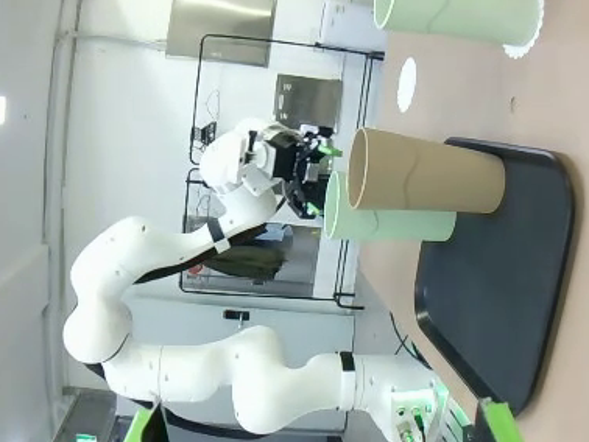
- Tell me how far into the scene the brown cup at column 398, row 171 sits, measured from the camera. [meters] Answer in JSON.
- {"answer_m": 0.546}
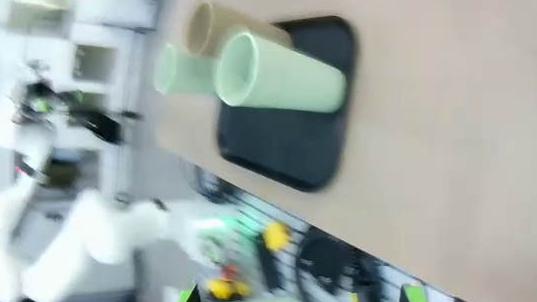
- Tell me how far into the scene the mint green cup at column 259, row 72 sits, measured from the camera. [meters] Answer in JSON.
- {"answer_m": 0.376}
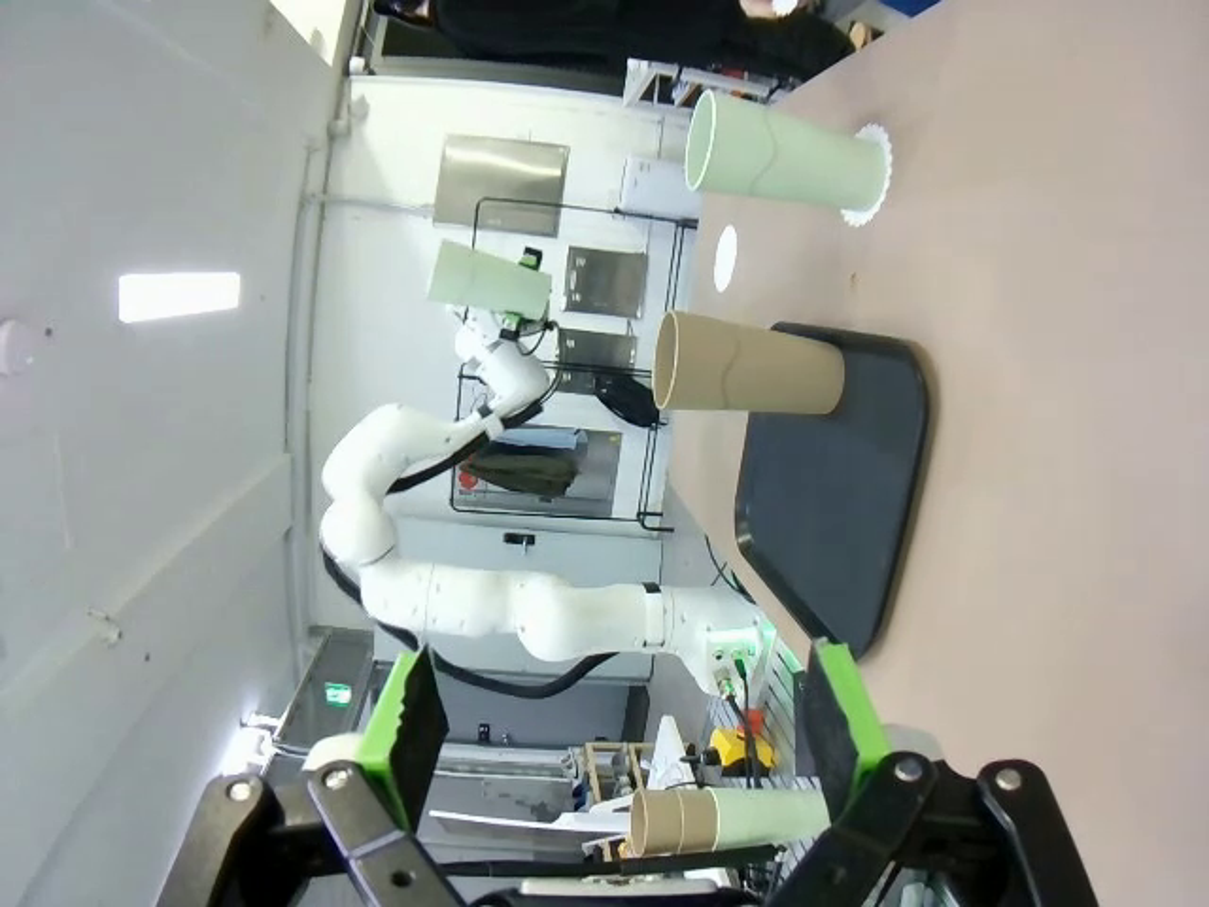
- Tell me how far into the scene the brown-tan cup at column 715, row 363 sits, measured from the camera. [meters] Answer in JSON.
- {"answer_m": 0.546}
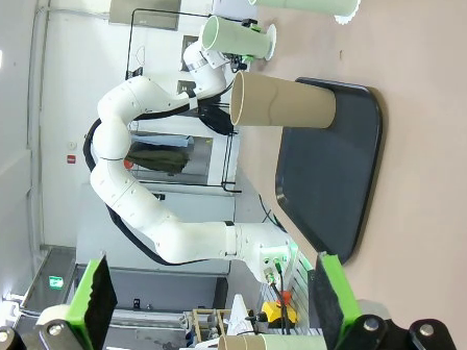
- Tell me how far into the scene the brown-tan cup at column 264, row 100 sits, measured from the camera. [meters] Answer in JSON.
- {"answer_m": 0.546}
